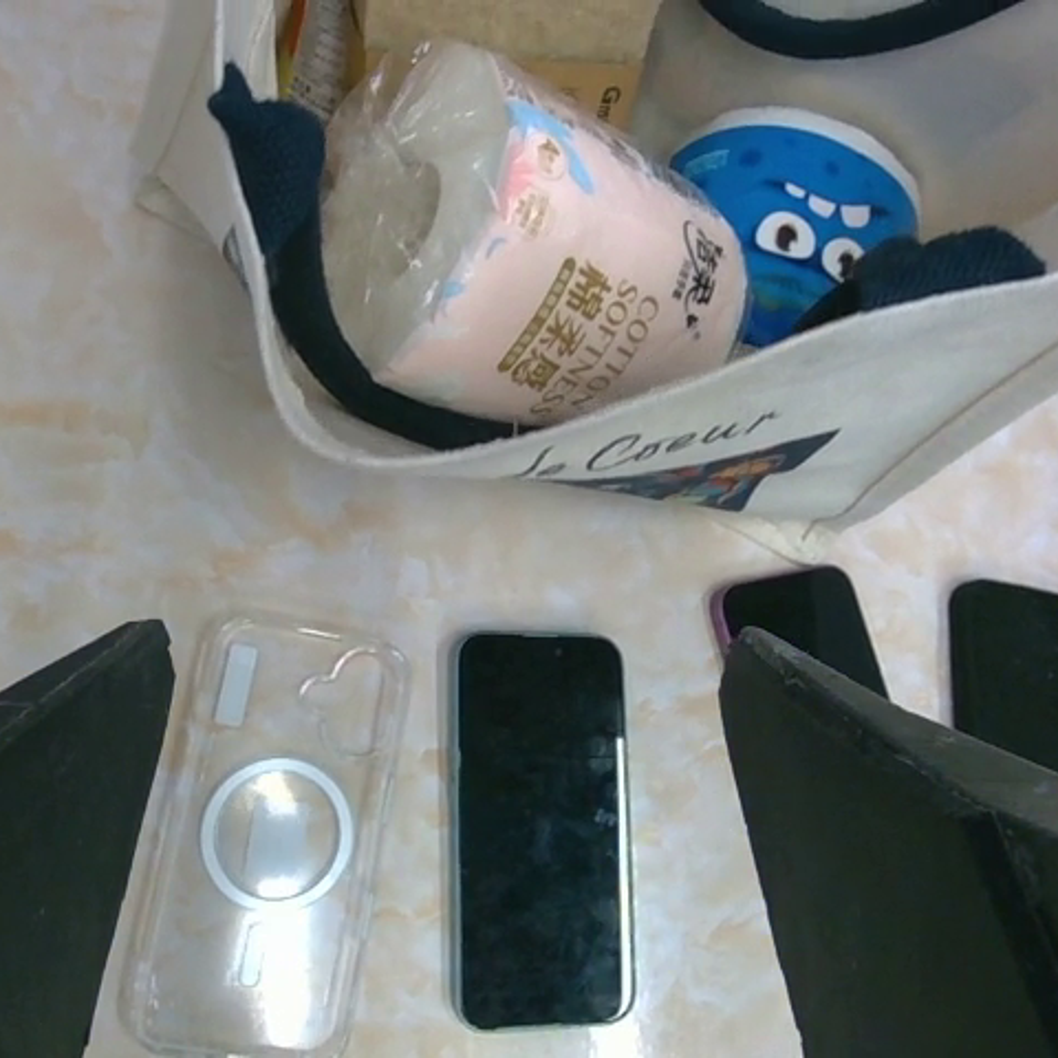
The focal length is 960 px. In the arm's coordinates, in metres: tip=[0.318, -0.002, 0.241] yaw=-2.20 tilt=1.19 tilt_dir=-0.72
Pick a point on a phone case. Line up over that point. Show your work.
Phone case: pixel (274, 803)
Where the gripper would land: (299, 757)
Gap right in the image ≈ -0.009 m
Gap up in the image ≈ -0.016 m
Image right, in the arm's axes = (cos(yaw), sin(yaw)) = (cos(-2.20), sin(-2.20)) = (-0.589, -0.808)
Image up, in the arm's axes = (-sin(yaw), cos(yaw)) = (0.808, -0.589)
Move = gap right × image right + gap up × image up = -0.009 × (-0.589, -0.808) + (-0.016) × (0.808, -0.589) = (-0.008, 0.017) m
Target = tip + move = (0.318, -0.002) + (-0.008, 0.017) = (0.310, 0.015) m
Distance to move = √((-0.008)² + 0.017²) = 0.019 m
Lined up to begin with (within 0.02 m)? 0.019 < 0.02, so yes
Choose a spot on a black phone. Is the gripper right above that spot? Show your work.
Black phone: pixel (541, 761)
Where the gripper would land: (299, 757)
Gap right in the image ≈ 0.092 m
Gap up in the image ≈ 0.000 m
Image right, in the arm's axes = (cos(yaw), sin(yaw)) = (cos(-2.20), sin(-2.20)) = (-0.589, -0.808)
Image up, in the arm's axes = (-sin(yaw), cos(yaw)) = (0.808, -0.589)
Move = gap right × image right + gap up × image up = 0.092 × (-0.589, -0.808) + 0.000 × (0.808, -0.589) = (-0.054, -0.074) m
Target = tip + move = (0.318, -0.002) + (-0.054, -0.074) = (0.264, -0.076) m
Distance to move = √((-0.054)² + (-0.074)²) = 0.092 m
Lined up (within 0.02 m)? 0.092 ≥ 0.02, so no
